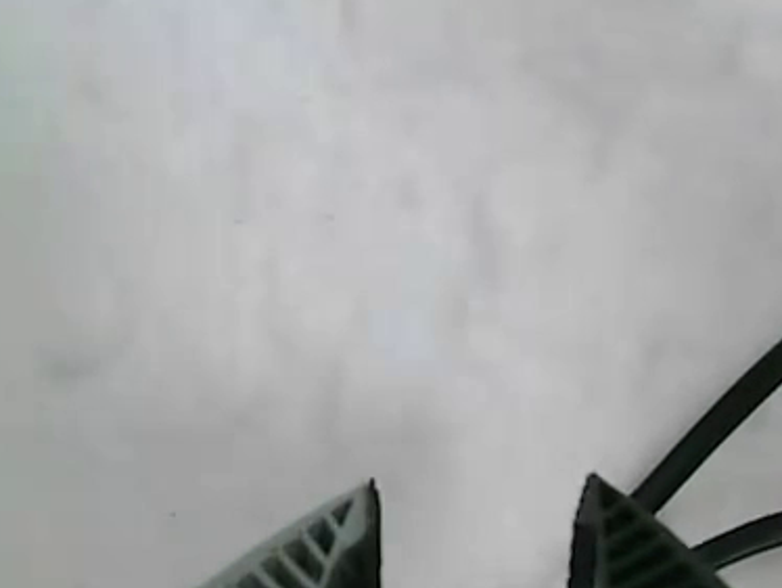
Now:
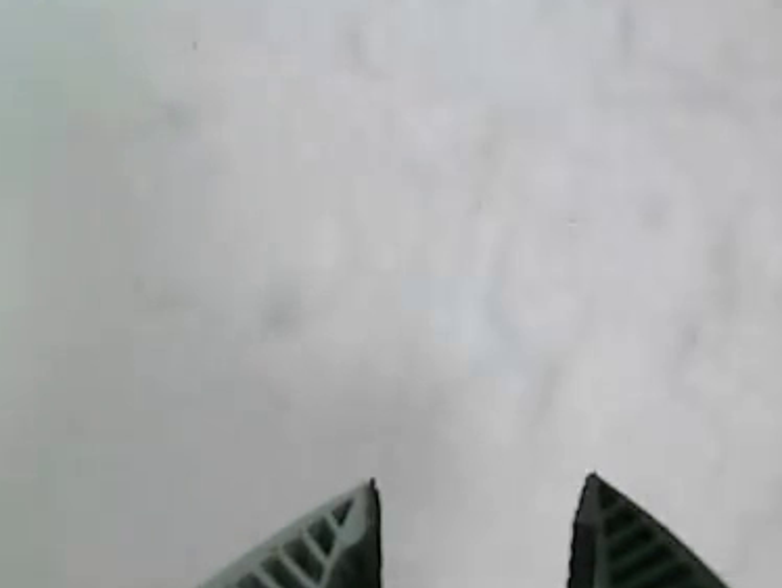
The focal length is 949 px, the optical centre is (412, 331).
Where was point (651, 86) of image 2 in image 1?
[380, 66]
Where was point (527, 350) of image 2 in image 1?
[312, 348]
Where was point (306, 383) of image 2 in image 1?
[106, 425]
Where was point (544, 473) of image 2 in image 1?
[350, 466]
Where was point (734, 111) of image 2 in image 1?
[464, 75]
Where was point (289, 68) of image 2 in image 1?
[30, 115]
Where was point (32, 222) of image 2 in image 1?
out of view
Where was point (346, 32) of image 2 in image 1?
[78, 68]
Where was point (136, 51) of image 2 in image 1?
out of view
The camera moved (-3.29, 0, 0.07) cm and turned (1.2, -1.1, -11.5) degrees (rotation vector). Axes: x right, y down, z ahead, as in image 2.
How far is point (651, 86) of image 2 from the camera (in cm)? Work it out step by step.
Same point in image 1: (380, 66)
Lens distortion: small
Corrected for the turn = (380, 66) rotated by (-1.2, 1.1, 11.5) degrees = (449, 88)
Shift in x = 449 - 651 = -202 px
Pixels from centre = 449 - 412 = 37 px
Depth = (focal length · move right - pixels from centre · move ahead) / shift = (949 · (-3.29) - 37 · 0.07) / (-202) = (-3122.21 - 2.59) / (-202) = -3124.8 / (-202) = 15.5 cm
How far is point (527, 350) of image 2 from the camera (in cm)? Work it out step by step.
Same point in image 1: (312, 348)
Lens distortion: small
Corrected for the turn = (312, 348) rotated by (-1.2, 1.1, 11.5) degrees = (327, 349)
Shift in x = 327 - 527 = -200 px
Pixels from centre = 327 - 412 = -85 px
Depth = (focal length · move right - pixels from centre · move ahead) / shift = (949 · (-3.29) - (-85) · 0.07) / (-200) = (-3122.21 - (-5.95)) / (-200) = -3116.26 / (-200) = 15.6 cm
